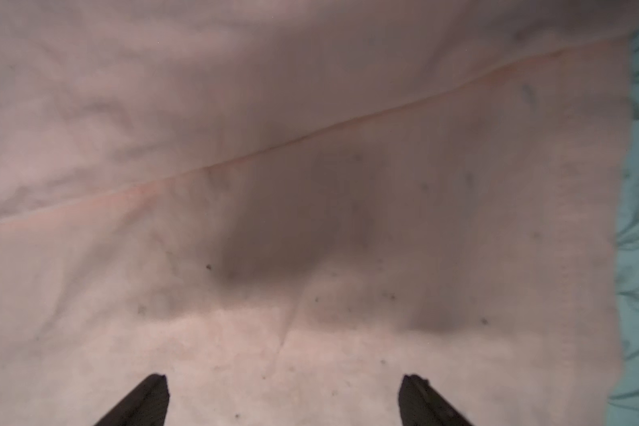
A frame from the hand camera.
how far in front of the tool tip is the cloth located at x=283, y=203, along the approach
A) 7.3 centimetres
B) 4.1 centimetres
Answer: B) 4.1 centimetres
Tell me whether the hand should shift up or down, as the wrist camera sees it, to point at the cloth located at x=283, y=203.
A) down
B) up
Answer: B) up
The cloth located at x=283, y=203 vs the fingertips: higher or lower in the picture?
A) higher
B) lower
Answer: A) higher
